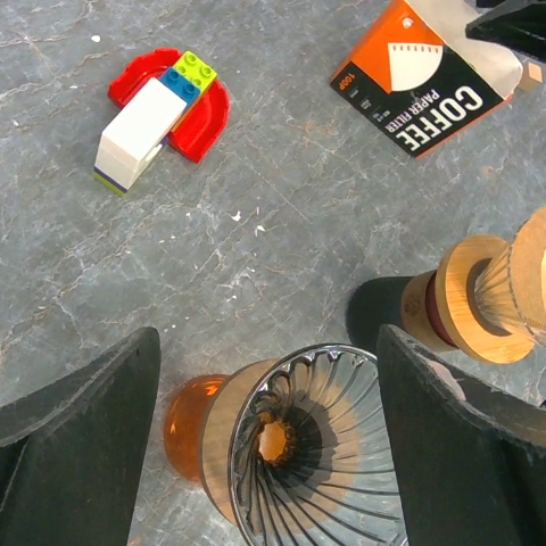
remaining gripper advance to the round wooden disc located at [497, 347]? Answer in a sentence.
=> To be level with the round wooden disc located at [497, 347], the gripper must still advance 10.7 centimetres.
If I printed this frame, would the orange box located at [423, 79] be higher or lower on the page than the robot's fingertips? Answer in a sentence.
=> The orange box located at [423, 79] is higher in the frame.
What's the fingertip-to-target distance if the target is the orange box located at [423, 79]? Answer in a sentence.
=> From the fingertips, the distance to the orange box comes to 41.8 centimetres.
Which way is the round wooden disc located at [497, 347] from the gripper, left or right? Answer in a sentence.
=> In this image, the round wooden disc located at [497, 347] sits on the gripper's right.
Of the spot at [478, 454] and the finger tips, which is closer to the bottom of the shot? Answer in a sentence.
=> The spot at [478, 454] is nearer the bottom of the shot than the finger tips.
